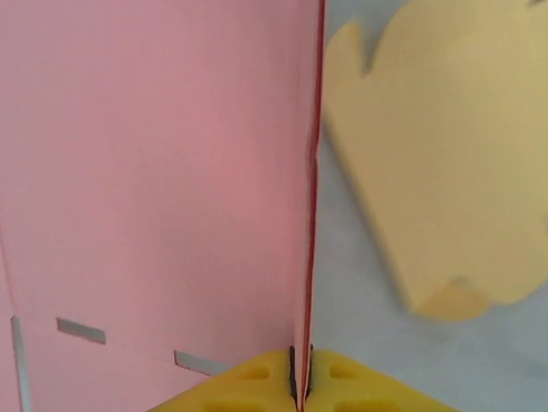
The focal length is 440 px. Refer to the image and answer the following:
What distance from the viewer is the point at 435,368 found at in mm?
270

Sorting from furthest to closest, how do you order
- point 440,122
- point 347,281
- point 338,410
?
1. point 440,122
2. point 347,281
3. point 338,410

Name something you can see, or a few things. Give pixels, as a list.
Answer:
- pink paper box (143,144)

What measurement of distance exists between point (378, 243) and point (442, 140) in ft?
0.270

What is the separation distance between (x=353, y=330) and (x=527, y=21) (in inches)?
10.09

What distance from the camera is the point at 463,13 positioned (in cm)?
28.1

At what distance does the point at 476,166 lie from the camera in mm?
288

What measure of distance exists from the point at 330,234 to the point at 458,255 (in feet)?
0.302

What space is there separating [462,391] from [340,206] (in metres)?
0.148

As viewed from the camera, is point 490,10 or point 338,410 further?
point 490,10

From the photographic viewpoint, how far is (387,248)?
260 mm

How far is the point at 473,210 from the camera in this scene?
0.284 m

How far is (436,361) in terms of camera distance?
0.270 meters

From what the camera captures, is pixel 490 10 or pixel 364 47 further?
pixel 490 10

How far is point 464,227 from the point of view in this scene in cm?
28.0

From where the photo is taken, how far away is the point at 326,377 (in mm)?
78

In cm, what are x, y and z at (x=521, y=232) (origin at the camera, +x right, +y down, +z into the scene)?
(17.2, 1.8, 29.3)

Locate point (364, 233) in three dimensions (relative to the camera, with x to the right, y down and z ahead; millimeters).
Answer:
(54, 17, 260)
